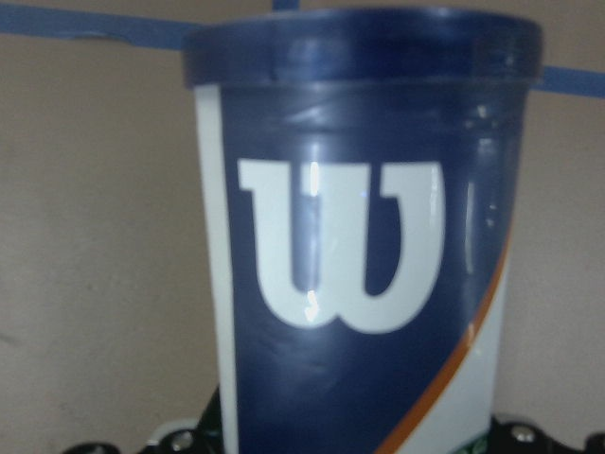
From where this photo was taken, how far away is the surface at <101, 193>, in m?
0.165 m from the camera.
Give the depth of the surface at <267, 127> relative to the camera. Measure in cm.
Its depth is about 6.5 cm.
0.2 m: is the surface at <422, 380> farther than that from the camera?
no
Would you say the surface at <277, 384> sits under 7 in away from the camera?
yes
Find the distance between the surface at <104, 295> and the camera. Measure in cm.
Its depth is about 17.5 cm.
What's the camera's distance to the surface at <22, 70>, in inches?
It's about 6.0 in away.
